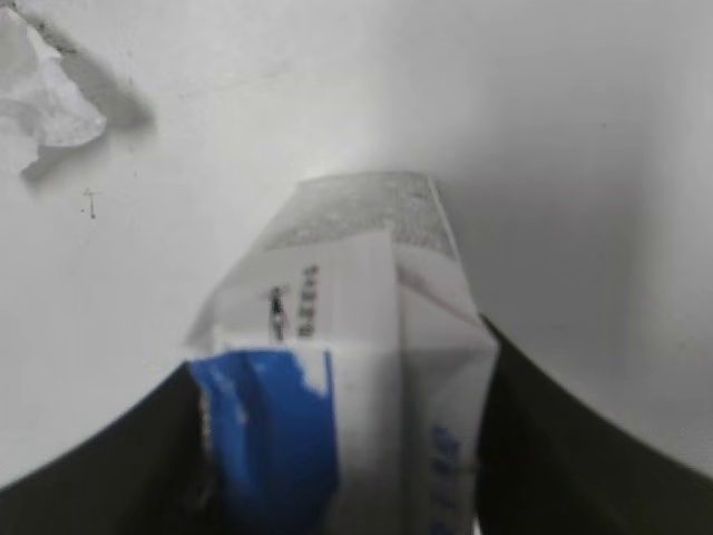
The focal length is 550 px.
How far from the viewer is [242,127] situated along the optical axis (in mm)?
156

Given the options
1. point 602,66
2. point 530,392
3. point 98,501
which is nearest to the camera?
point 98,501

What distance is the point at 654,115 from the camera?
15.3 centimetres

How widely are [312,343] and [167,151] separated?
11.2cm

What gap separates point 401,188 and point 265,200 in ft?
0.142

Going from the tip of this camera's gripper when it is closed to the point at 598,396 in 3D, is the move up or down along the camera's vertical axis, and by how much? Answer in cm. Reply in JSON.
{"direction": "down", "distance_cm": 2.3}

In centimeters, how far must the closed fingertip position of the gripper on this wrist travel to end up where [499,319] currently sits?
6.8

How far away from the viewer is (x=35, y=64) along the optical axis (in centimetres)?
13.6

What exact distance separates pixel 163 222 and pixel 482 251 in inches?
3.81

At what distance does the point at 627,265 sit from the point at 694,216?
2.3 centimetres

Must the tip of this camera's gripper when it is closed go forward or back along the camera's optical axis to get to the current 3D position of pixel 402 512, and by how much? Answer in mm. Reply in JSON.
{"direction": "back", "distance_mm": 45}

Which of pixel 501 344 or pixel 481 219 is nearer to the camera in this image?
pixel 501 344

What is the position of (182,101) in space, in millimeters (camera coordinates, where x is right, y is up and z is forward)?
(-50, 41, 155)

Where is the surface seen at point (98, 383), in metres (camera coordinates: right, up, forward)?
(-0.086, -0.045, 0.182)

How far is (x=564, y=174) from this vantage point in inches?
6.22

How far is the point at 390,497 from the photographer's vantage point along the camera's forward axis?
0.075 m

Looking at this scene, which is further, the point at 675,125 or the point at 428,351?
the point at 675,125

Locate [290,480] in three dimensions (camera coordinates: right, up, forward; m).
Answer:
(-0.009, -0.031, 0.073)

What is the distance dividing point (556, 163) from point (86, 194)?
0.138 metres

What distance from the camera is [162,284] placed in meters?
0.171

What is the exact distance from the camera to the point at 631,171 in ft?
0.516

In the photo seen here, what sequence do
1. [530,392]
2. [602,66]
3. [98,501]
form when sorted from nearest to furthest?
[98,501]
[530,392]
[602,66]

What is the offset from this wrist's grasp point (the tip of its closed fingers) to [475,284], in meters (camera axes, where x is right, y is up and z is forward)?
(0.037, 0.014, 0.047)

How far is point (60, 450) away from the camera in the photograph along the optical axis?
0.190m

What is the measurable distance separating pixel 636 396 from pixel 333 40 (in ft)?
0.477

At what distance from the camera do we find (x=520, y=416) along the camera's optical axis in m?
0.080
